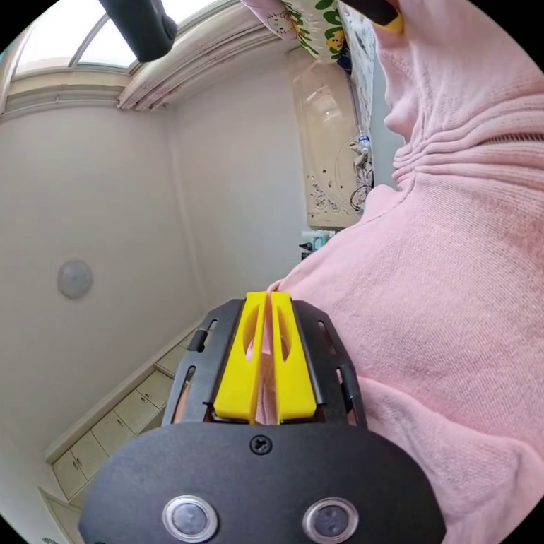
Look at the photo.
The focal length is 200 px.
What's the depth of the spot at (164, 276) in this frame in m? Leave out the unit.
3.47
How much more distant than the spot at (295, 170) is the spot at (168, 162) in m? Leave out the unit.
0.57
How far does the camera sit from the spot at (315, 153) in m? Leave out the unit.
2.45
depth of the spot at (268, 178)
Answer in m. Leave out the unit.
2.91
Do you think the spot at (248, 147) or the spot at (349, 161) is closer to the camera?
spot at (349, 161)
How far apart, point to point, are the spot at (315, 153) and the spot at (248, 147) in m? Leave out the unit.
1.09
